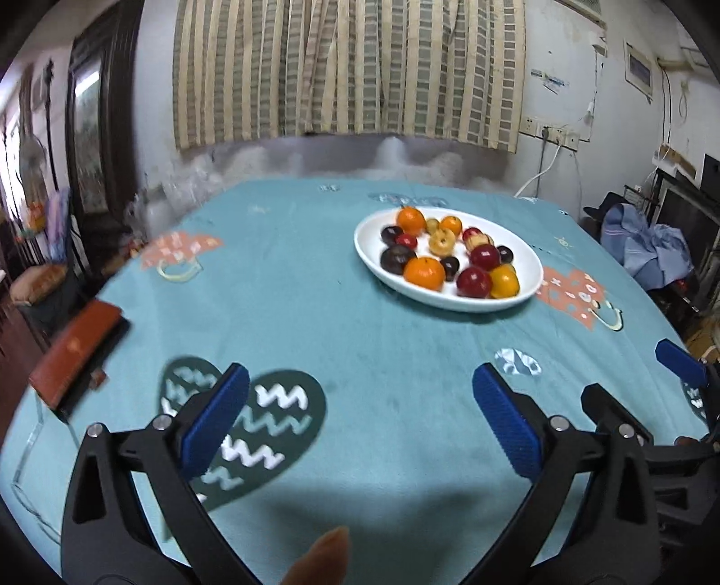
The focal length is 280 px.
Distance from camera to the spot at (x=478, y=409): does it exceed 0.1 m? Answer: Yes.
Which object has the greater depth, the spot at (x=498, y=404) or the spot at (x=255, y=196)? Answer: The spot at (x=255, y=196).
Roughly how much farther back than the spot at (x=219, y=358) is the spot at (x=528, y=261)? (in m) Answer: ~0.117 m.
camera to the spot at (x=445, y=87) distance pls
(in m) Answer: ~0.805 m.
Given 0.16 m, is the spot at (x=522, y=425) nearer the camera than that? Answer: Yes.
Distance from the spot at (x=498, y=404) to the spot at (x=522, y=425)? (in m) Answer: ~0.018 m.
